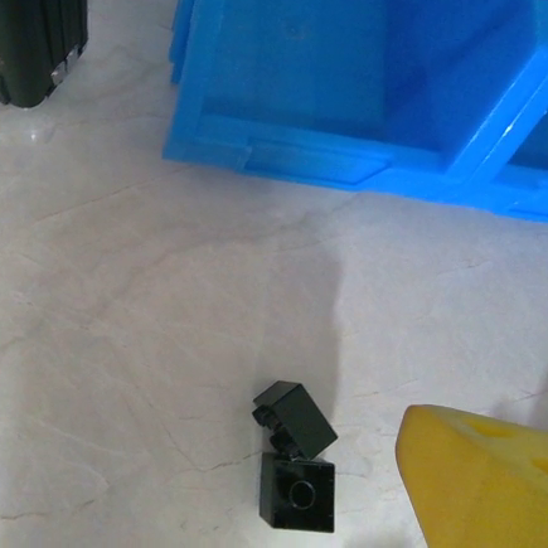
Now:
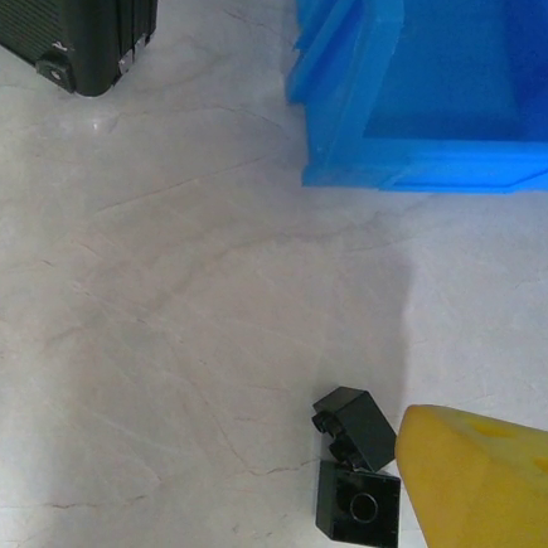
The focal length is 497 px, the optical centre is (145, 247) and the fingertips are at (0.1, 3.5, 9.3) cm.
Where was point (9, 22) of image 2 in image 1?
out of view
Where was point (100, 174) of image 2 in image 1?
[38, 184]
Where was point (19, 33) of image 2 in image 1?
out of view
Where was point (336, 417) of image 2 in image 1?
[273, 410]
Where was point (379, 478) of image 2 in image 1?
[315, 465]
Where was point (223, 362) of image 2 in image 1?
[165, 363]
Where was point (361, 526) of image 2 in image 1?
[300, 512]
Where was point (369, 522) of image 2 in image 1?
[308, 508]
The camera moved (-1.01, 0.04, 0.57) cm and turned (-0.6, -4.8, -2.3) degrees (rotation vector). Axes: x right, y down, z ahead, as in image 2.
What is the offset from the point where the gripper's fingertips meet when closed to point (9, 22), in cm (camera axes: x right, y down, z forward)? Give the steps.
Match in image 1: out of view, so can't triangulate
Depth by eye ≈ 24.3 cm
Right of the camera = (x - centre x) × depth / focal length = (9 - 145) × 24.3 / 497 = -6.6 cm
Down from the camera = (y - centre y) × depth / focal length = (22 - 247) × 24.3 / 497 = -11.0 cm
From the fingertips = (right, down, depth) - fingertips = (-6.6, -11.0, 24.3) - (0.1, 3.5, 9.3) = (-6.7, -14.5, 15.0) cm
Would the fingertips close on that exact spot? no
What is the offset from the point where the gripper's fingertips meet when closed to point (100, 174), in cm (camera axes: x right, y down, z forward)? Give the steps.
Match in image 1: (38, 184)
Lens distortion: small
Without the rotation = (38, 184) rotated by (0.6, 4.8, 2.3) degrees = (83, 176)
Parallax in x = 83 - 100 = -17 px
Pixels from centre = 83 - 145 = -62 px
Depth = (focal length × move right - pixels from centre × move ahead) / parallax = (497 × (-1.01) - (-62) × 0.57) / (-17) = (-501.97 - (-35.34)) / (-17) = -466.63 / (-17) = 27.4 cm
Right of the camera = (x - centre x) × depth / focal length = (100 - 145) × 27.4 / 497 = -2.5 cm
Down from the camera = (y - centre y) × depth / focal length = (174 - 247) × 27.4 / 497 = -4.0 cm
From the fingertips = (right, down, depth) - fingertips = (-2.5, -4.0, 27.4) - (0.1, 3.5, 9.3) = (-2.6, -7.5, 18.1) cm
Would the fingertips close on that exact spot? no
